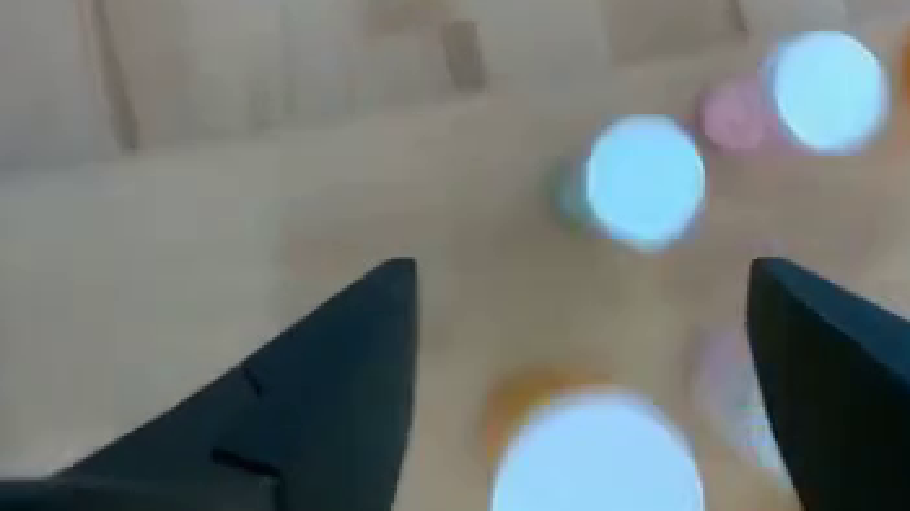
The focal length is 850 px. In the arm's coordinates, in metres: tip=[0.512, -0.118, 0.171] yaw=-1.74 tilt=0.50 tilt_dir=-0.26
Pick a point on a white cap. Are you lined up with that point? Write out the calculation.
White cap: at (597, 504)
Where the gripper would land: (541, 301)
Error right in the picture ≈ 0.007 m
Error up in the picture ≈ -0.038 m
Picture right, in the arm's axes = (cos(yaw), sin(yaw)) = (cos(-1.74), sin(-1.74)) = (-0.168, -0.986)
Picture up, in the arm's axes = (-sin(yaw), cos(yaw)) = (0.986, -0.168)
Move = error right × picture right + error up × picture up = 0.007 × (-0.168, -0.986) + (-0.038) × (0.986, -0.168) = (-0.039, -0.001) m
New position = tip + move = (0.512, -0.118) + (-0.039, -0.001) = (0.473, -0.119) m
Distance to move = √((-0.039)² + (-0.001)²) = 0.039 m
Lined up (within 0.02 m)? 0.039 ≥ 0.02, so no
